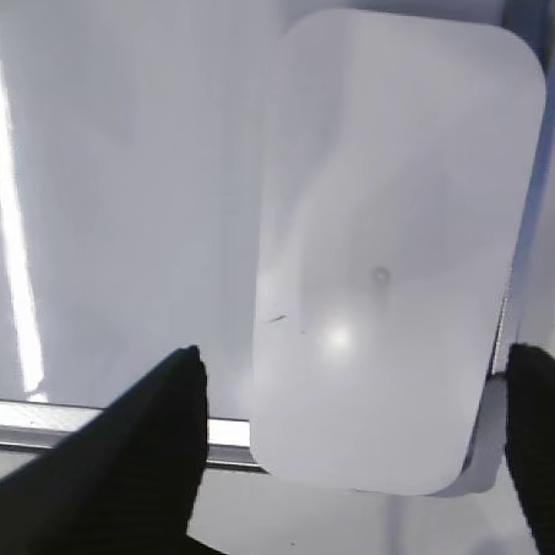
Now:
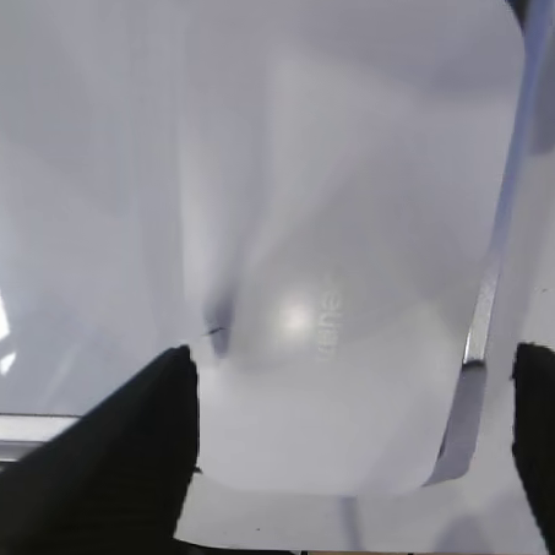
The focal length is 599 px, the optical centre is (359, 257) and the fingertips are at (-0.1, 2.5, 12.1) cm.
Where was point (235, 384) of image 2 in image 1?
[289, 373]
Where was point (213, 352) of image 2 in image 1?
[274, 339]
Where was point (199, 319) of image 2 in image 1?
[267, 306]
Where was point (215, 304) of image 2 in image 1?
[280, 293]
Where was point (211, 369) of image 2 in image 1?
[270, 356]
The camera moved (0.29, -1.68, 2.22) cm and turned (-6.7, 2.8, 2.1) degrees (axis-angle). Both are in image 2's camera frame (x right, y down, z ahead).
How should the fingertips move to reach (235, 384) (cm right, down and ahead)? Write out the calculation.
In image 1: (289, 373)
Lens distortion: small
Corrected for the turn = (289, 373) rotated by (6.7, -2.8, -2.1) degrees = (263, 305)
Shift in y = 305 - 384 = -79 px
Pixels from centre = 305 - 257 = 48 px
Depth = (focal length * move down - pixels from centre * move ahead) / shift = (599 * (-1.68) - 48 * 2.22) / (-79) = (-1006.32 - 106.56) / (-79) = -1112.88 / (-79) = 14.1 cm
Right of the camera = (x - centre x) * depth / focal length = (235 - 359) * 14.1 / 599 = -2.9 cm
Down from the camera = (y - centre y) * depth / focal length = (384 - 257) * 14.1 / 599 = 3.0 cm
From the fingertips = (right, down, depth) - fingertips = (-2.9, 3.0, 14.1) - (-0.1, 2.5, 12.1) = (-2.8, 0.5, 2.0) cm
Is that point where the fingertips would close? no
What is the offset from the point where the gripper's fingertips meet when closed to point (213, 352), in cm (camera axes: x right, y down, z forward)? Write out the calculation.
In image 1: (274, 339)
Lens distortion: small
Corrected for the turn = (274, 339) rotated by (6.7, -2.8, -2.1) degrees = (247, 272)
Shift in y = 272 - 352 = -80 px
Pixels from centre = 272 - 257 = 15 px
Depth = (focal length * move down - pixels from centre * move ahead) / shift = (599 * (-1.68) - 15 * 2.22) / (-80) = (-1006.32 - 33.3) / (-80) = -1039.62 / (-80) = 13.0 cm
Right of the camera = (x - centre x) * depth / focal length = (213 - 359) * 13.0 / 599 = -3.2 cm
Down from the camera = (y - centre y) * depth / focal length = (352 - 257) * 13.0 / 599 = 2.1 cm
From the fingertips = (right, down, depth) - fingertips = (-3.2, 2.1, 13.0) - (-0.1, 2.5, 12.1) = (-3.1, -0.4, 0.9) cm
Is that point where the fingertips would close? maybe
